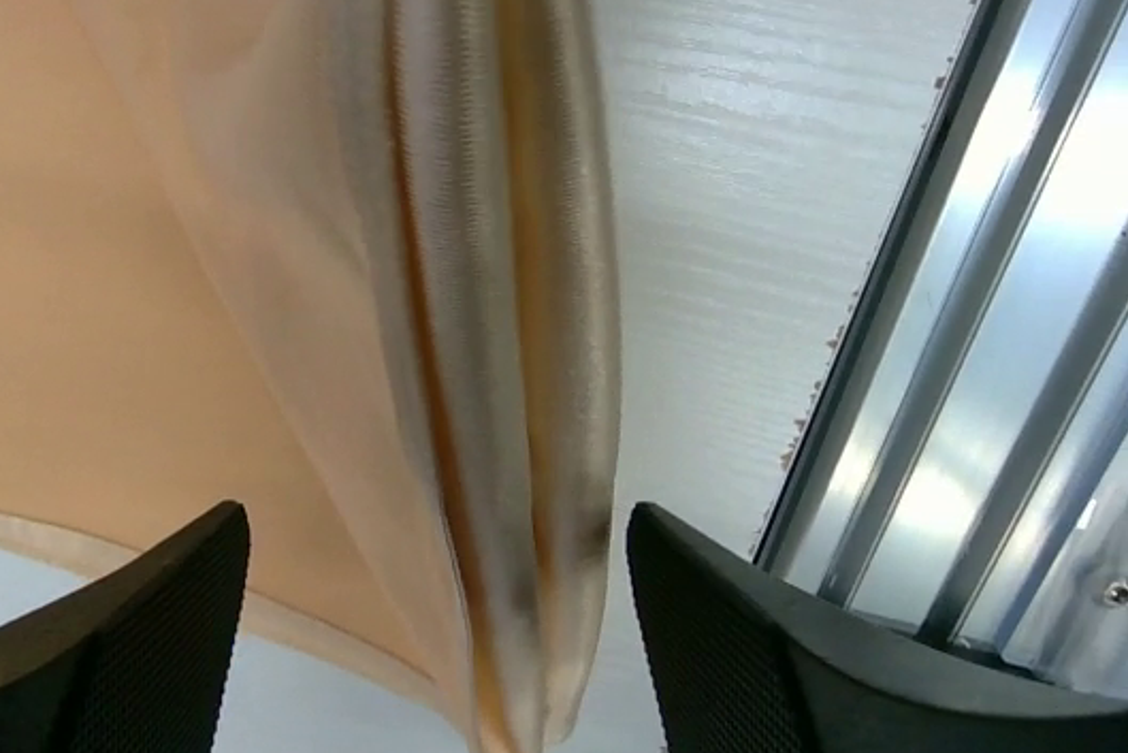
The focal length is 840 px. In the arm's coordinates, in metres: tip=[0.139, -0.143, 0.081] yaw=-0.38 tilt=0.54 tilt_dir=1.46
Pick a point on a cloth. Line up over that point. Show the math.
Cloth: pixel (199, 205)
Where the gripper would land: (435, 521)
Error right in the picture ≈ -0.068 m
Error up in the picture ≈ 0.047 m
Picture right, in the arm's axes = (cos(yaw), sin(yaw)) = (cos(-0.38), sin(-0.38)) = (0.929, -0.371)
Picture up, in the arm's axes = (-sin(yaw), cos(yaw)) = (0.371, 0.929)
Move = error right × picture right + error up × picture up = -0.068 × (0.929, -0.371) + 0.047 × (0.371, 0.929) = (-0.046, 0.069) m
Goal = tip + move = (0.139, -0.143) + (-0.046, 0.069) = (0.093, -0.074) m
Length of the move = √((-0.046)² + 0.069²) = 0.083 m
Lined up to begin with (within 0.02 m)? 0.083 ≥ 0.02, so no
